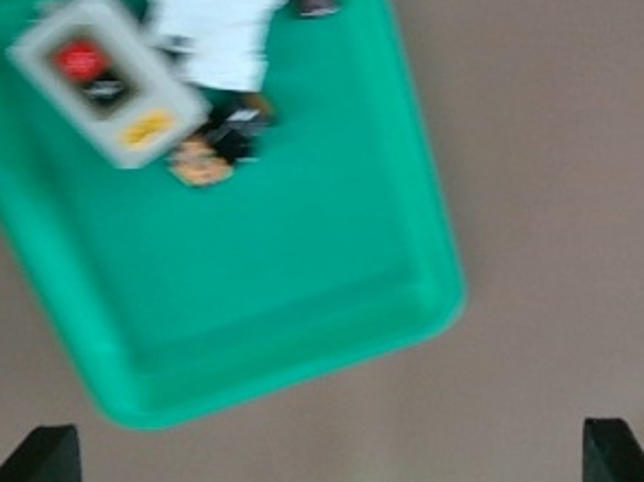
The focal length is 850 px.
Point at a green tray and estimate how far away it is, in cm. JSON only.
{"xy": [191, 299], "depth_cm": 59.4}
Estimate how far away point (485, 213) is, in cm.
61.6
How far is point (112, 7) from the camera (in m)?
0.47
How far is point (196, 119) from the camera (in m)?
0.50
